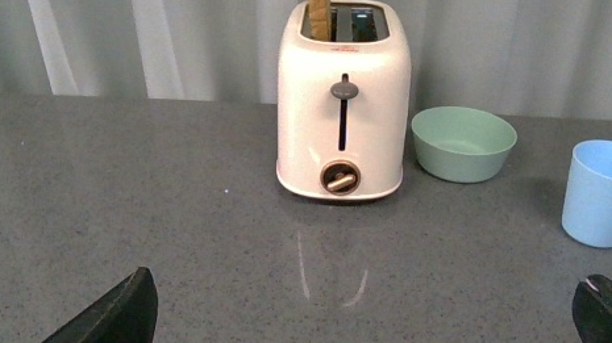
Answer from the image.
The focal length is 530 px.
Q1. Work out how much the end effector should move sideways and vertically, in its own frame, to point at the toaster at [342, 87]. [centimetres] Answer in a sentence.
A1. The sideways and vertical offset from the gripper's axis to the toaster at [342, 87] is 1.7cm right and 9.0cm down.

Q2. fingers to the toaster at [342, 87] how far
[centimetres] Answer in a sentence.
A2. Measured at the fingertips, my distance to the toaster at [342, 87] is 37.2cm.

